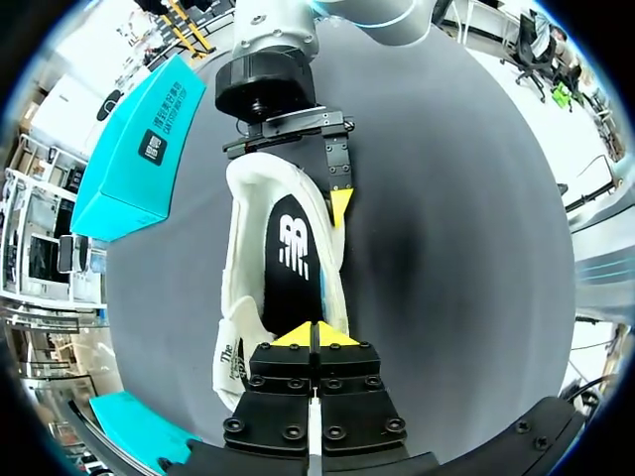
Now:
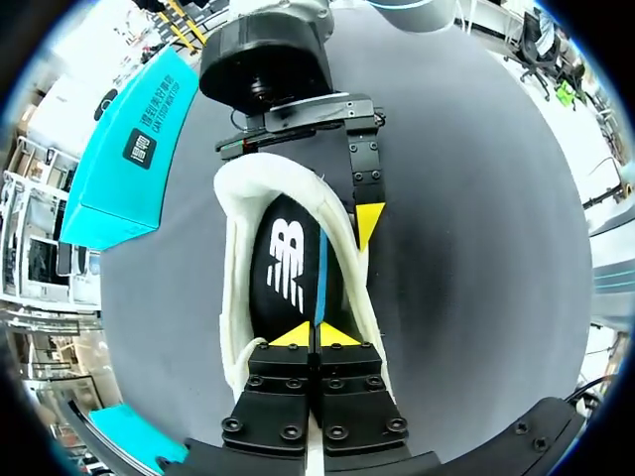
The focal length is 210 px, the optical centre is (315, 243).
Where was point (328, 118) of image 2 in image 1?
[309, 126]
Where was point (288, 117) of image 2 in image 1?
[279, 126]
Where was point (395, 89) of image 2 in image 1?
[375, 96]
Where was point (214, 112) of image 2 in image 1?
[218, 117]
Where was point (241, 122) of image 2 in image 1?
[243, 129]
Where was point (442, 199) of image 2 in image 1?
[409, 189]
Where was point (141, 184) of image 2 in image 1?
[153, 179]
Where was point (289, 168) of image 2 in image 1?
[274, 162]
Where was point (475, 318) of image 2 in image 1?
[443, 293]
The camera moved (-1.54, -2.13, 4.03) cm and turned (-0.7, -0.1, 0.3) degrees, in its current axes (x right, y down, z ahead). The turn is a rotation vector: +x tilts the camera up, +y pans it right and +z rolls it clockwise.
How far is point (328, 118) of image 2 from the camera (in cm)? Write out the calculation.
Same point in image 1: (309, 126)
Lens distortion: too large to triangulate
Estimated depth ≈ 12.0 cm
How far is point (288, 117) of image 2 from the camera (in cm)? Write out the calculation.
Same point in image 1: (279, 126)
Lens distortion: too large to triangulate
Estimated depth ≈ 12.5 cm
